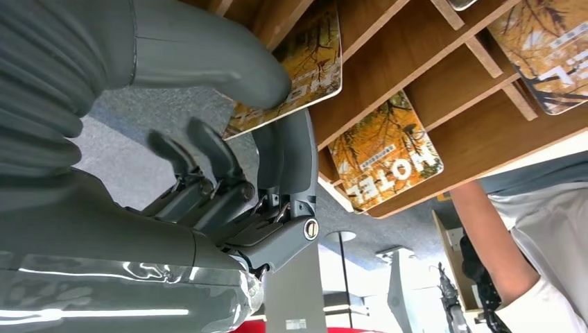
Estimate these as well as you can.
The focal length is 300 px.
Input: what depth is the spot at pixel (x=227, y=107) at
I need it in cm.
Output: About 126.0 centimeters.
